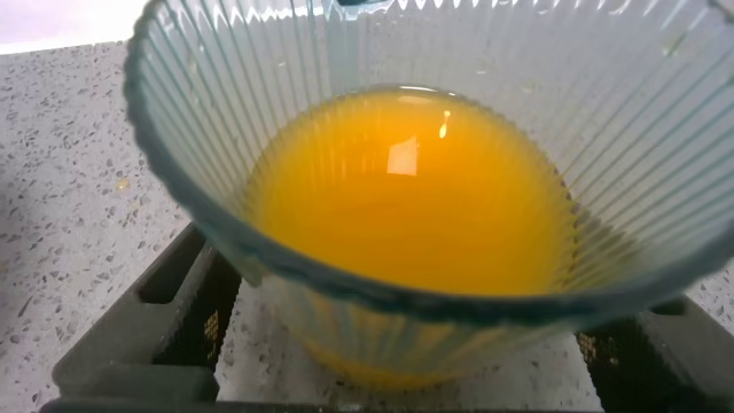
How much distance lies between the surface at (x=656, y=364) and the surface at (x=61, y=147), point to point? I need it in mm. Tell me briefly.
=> roughly 234 millimetres
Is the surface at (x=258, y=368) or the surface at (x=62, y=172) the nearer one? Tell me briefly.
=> That's the surface at (x=258, y=368).
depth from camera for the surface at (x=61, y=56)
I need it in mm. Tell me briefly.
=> It's about 213 millimetres away.
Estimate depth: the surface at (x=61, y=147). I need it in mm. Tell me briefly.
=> The camera is 176 millimetres from the surface at (x=61, y=147).
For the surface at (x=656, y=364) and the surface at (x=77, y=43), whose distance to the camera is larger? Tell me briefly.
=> The surface at (x=77, y=43).
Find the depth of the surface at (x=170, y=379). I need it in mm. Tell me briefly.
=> 61 millimetres, roughly.
